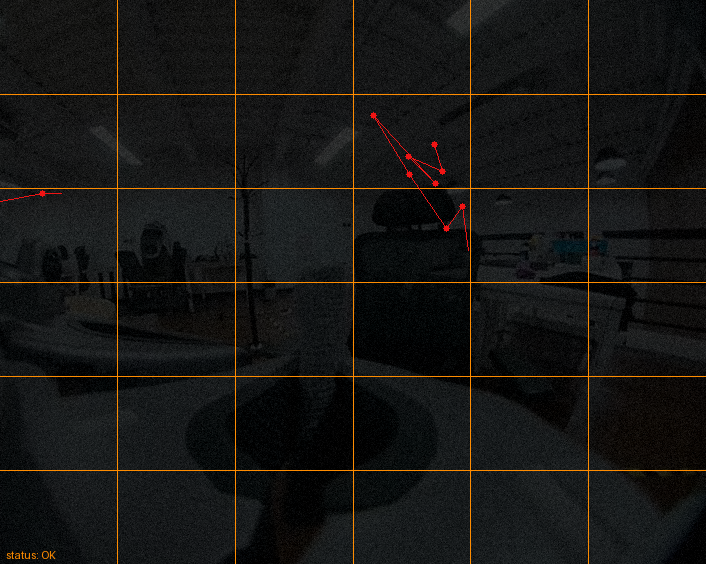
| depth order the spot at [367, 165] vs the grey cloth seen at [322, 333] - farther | spot at [367, 165] |
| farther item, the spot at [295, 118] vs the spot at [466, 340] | spot at [295, 118] |
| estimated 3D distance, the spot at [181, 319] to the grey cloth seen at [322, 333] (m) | 3.16 |
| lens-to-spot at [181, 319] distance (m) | 2.19 |
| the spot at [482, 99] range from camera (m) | 1.86 |
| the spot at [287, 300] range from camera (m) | 3.37 |
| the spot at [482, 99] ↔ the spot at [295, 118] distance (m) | 2.55 |
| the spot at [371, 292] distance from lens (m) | 0.83 |
